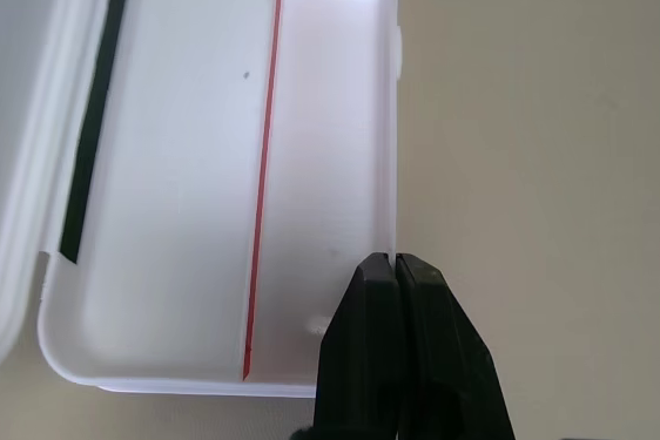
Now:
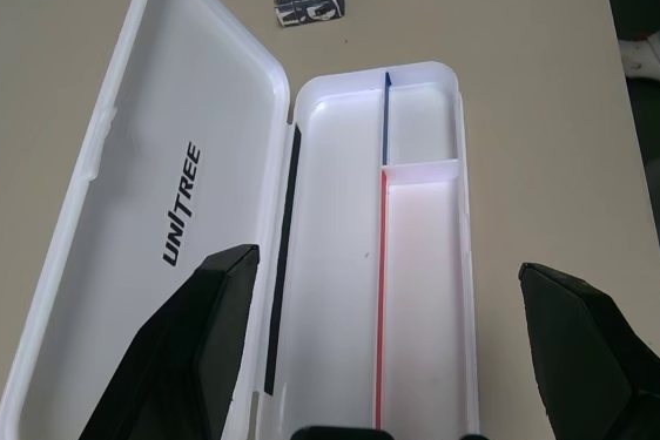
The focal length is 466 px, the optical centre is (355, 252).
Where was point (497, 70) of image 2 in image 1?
out of view
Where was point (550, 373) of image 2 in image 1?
on the gripper
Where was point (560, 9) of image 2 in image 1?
out of view
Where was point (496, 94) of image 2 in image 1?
[652, 60]
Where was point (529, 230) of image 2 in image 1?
[631, 280]
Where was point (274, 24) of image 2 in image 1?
out of view
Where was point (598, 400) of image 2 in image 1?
on the gripper
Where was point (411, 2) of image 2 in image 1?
out of view
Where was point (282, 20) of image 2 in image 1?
out of view
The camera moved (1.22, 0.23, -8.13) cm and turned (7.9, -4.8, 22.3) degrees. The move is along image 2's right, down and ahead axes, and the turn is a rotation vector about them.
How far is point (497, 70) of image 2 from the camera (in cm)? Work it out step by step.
Match in image 1: out of view, so can't triangulate
Estimated depth ≈ 24.2 cm
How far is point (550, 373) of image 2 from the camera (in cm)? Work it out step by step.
Match in image 1: it moves with the camera, so can't triangulate
Estimated depth ≈ 10.2 cm
